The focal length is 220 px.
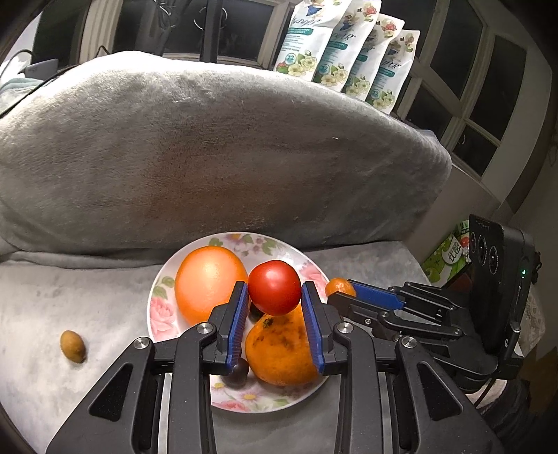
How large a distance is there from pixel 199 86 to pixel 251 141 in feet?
0.197

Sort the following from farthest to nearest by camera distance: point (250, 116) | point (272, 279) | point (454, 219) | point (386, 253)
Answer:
point (454, 219), point (386, 253), point (250, 116), point (272, 279)

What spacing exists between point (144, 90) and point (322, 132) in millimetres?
148

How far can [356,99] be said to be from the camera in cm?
18.3

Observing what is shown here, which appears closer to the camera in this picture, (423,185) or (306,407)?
(306,407)

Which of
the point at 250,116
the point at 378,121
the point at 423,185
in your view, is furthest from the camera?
the point at 423,185

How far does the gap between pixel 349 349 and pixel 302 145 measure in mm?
161

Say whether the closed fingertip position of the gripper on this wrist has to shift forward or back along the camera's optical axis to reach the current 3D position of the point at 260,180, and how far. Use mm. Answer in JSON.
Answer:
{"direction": "forward", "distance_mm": 56}

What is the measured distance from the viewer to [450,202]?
384mm

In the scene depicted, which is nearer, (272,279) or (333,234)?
(272,279)

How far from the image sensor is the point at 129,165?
12.6cm

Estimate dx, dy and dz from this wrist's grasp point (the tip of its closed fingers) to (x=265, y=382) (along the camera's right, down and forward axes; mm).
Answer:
(-7, 89, 16)

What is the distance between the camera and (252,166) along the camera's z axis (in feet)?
0.567

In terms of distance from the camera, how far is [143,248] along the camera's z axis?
200 mm

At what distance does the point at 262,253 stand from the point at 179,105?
170mm

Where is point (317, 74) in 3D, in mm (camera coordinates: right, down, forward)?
(75, -280, 300)

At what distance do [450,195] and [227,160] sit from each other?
47.9 cm

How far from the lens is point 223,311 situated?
93mm

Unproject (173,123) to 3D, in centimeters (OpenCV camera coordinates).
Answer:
(-6.9, -7.4, 12.1)

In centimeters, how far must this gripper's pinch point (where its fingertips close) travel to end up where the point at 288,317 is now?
3.2

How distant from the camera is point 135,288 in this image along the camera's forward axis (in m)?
0.183

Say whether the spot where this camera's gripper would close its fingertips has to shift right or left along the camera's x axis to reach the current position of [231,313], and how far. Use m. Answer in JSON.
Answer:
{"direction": "left", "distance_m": 0.019}

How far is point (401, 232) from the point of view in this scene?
345 mm

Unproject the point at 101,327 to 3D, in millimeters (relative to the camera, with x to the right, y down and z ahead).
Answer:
(-167, 91, 141)

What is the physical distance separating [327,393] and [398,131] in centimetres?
28.8

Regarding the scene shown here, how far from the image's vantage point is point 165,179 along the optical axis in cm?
14.7

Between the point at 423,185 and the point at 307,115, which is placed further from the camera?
the point at 423,185
